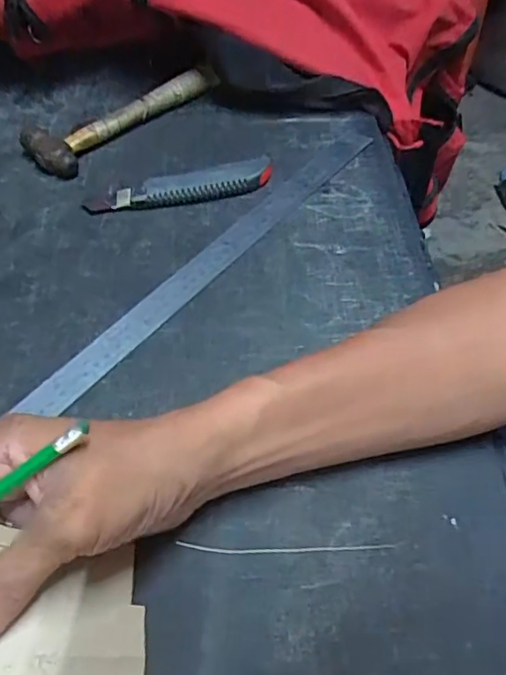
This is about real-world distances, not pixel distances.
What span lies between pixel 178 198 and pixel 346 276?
6.48 inches

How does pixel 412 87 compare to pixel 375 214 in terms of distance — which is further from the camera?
pixel 412 87

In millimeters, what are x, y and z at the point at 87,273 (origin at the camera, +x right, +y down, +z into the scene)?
(-132, -51, 442)

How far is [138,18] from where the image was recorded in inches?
23.94

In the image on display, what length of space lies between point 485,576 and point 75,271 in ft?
1.155

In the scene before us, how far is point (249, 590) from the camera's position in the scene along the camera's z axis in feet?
0.925

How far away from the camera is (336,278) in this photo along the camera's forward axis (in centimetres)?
43.0

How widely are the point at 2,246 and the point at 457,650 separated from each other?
433 mm

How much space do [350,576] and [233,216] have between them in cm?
30.5

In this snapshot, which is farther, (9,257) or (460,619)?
(9,257)

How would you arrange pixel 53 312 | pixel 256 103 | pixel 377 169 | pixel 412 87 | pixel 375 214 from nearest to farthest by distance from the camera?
pixel 53 312 < pixel 375 214 < pixel 377 169 < pixel 256 103 < pixel 412 87

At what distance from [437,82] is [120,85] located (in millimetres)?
433

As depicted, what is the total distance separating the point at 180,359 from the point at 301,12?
0.491 meters

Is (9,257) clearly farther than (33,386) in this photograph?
Yes

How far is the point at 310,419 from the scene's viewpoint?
29.1 cm

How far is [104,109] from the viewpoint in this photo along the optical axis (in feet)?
1.971

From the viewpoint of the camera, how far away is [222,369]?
376 millimetres

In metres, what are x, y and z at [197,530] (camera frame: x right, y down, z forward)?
(-0.031, 0.105, 0.302)

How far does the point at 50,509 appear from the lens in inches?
8.90

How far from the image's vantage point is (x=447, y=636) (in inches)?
10.44

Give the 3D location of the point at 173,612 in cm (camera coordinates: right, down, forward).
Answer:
(-4.0, 13.8, 27.4)

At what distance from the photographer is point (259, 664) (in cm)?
26.0

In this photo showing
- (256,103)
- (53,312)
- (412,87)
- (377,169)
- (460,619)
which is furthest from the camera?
(412,87)
